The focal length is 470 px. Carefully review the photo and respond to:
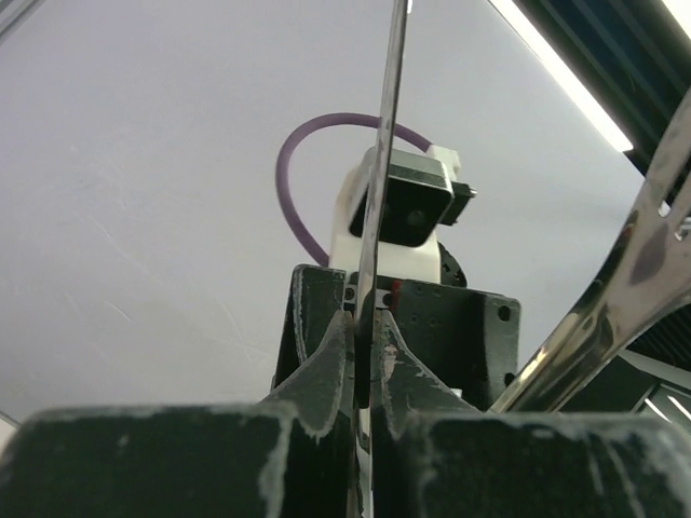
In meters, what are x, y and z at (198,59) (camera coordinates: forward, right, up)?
(0.691, -0.214, 0.291)

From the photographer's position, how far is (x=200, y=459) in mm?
32

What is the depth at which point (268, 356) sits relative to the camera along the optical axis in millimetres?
747

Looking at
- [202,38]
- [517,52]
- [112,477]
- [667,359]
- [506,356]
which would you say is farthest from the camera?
[667,359]

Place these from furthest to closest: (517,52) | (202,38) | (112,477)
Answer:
(517,52) > (202,38) > (112,477)

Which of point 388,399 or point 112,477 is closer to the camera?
point 112,477

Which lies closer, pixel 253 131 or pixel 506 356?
pixel 506 356

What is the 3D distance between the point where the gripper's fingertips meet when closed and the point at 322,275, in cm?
5.7

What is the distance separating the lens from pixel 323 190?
738 mm

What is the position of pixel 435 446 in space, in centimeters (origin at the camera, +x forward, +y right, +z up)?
(3.2, 0.6, -1.3)

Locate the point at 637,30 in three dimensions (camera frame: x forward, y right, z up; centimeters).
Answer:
(232.6, 152.1, 119.0)

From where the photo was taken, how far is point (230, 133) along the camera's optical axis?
70.7 centimetres

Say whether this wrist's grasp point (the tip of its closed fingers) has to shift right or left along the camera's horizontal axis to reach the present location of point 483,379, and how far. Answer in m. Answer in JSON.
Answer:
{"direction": "right", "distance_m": 0.056}

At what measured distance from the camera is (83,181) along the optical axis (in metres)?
0.681

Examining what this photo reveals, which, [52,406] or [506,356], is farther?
[52,406]

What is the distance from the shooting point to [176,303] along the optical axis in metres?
0.717

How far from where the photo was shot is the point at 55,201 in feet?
2.223

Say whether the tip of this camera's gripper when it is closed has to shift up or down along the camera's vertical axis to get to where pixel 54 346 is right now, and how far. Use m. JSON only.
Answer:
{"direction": "down", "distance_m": 0.108}

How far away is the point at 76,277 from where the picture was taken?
690mm

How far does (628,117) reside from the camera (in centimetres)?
267.0

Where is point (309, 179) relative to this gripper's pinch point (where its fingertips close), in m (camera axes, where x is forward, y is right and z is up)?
(0.584, -0.062, 0.143)

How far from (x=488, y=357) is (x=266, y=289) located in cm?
55.9

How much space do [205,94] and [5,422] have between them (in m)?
0.516

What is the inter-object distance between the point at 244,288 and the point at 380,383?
66.5 centimetres

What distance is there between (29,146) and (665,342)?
15.645ft

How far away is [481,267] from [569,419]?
787 millimetres

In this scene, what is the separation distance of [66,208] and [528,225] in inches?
28.56
